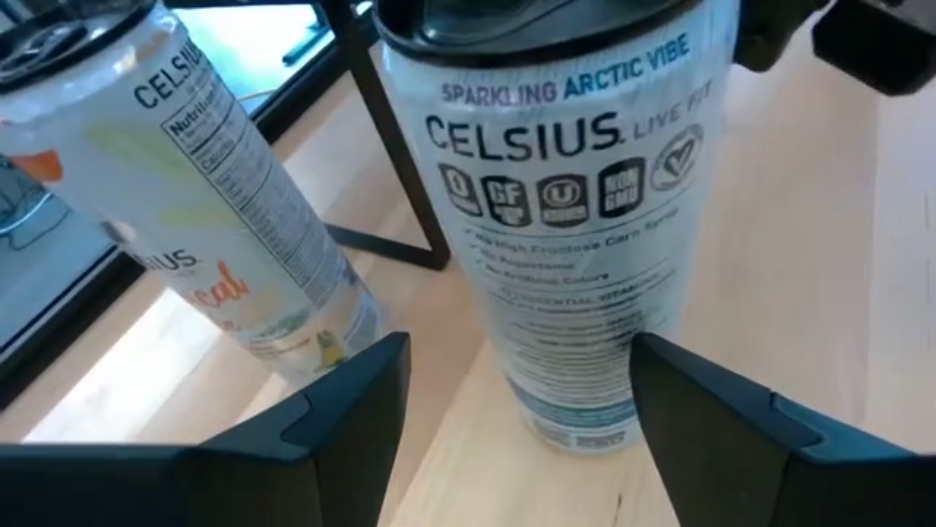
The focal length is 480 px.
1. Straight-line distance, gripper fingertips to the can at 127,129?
0.11 metres
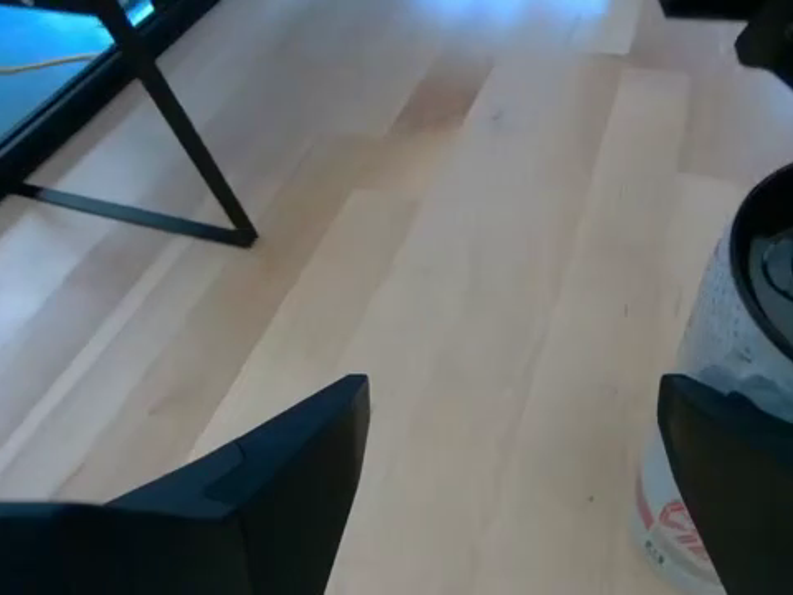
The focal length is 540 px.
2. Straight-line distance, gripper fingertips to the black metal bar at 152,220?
0.31 metres
